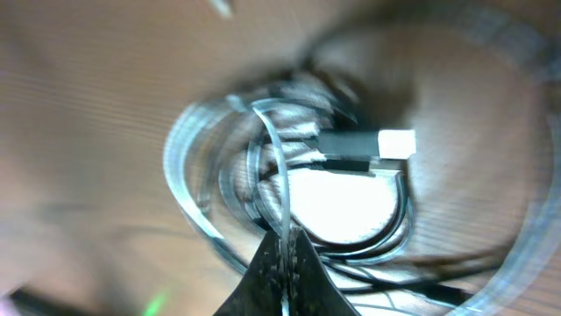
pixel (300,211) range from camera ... 17.0 centimetres
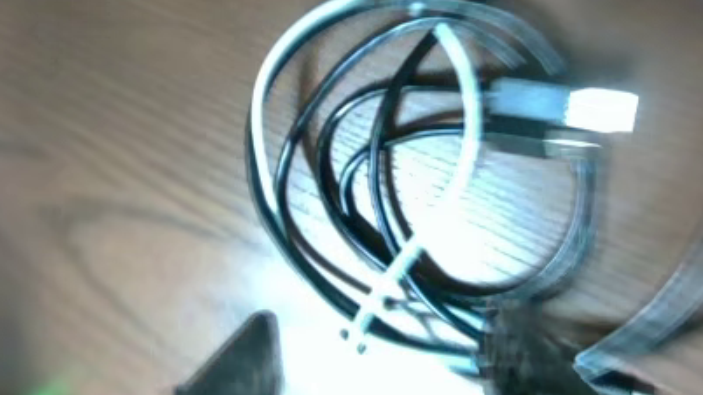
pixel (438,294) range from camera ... 22.0 centimetres
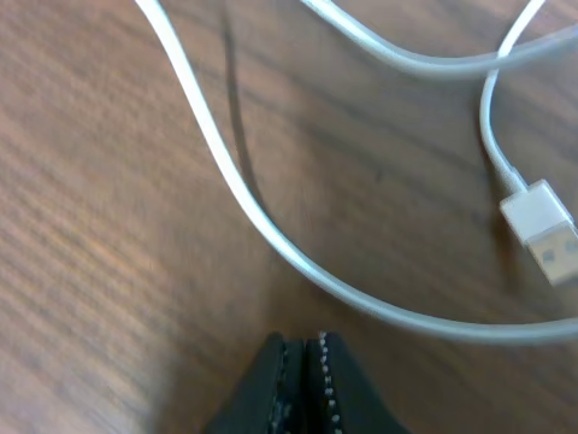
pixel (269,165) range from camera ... 12.2 centimetres
